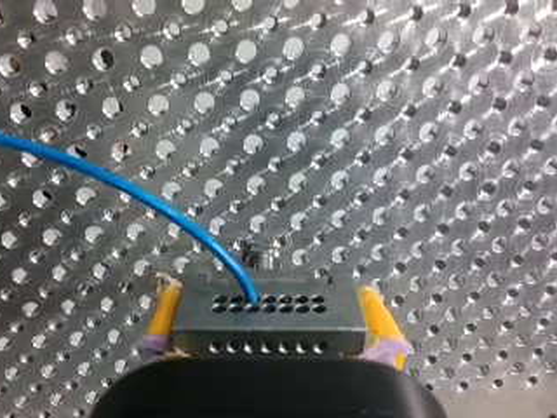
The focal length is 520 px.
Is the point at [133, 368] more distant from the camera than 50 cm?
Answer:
no
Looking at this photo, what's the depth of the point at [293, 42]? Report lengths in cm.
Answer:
22
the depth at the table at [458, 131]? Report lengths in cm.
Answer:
24
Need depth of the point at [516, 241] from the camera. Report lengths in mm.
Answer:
266
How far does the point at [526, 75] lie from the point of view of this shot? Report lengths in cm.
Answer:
24
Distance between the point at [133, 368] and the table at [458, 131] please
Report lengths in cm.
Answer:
21
